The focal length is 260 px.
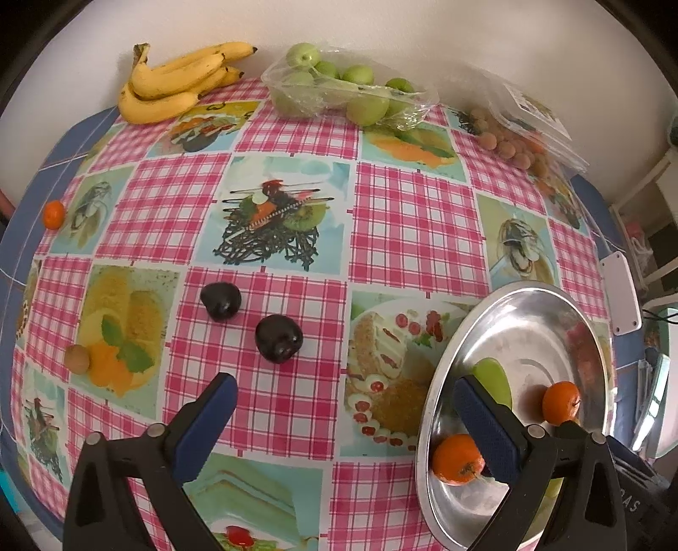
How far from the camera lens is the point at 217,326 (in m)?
0.163

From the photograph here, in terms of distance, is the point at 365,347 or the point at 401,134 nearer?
the point at 365,347

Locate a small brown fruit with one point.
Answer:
(77, 358)

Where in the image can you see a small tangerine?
[54, 214]

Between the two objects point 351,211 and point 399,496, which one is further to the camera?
point 351,211

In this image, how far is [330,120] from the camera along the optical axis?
0.785 feet

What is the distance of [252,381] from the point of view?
15.5 cm

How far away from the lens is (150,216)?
7.14 inches

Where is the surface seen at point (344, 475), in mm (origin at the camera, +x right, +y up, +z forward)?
(1, -115, 142)

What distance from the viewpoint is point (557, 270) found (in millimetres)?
220

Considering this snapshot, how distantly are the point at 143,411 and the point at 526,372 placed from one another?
307 mm

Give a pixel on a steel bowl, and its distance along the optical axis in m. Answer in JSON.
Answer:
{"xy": [551, 305], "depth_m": 0.176}

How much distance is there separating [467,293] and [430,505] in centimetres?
15.8

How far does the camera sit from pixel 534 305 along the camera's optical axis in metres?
0.178

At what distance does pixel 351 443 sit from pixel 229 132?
12.25 inches

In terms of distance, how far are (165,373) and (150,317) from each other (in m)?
0.044

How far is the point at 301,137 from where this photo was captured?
0.224 metres

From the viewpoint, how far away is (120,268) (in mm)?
163

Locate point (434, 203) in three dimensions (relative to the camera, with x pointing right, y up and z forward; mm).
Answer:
(84, 87, 218)

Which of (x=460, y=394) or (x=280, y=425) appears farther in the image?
(x=280, y=425)
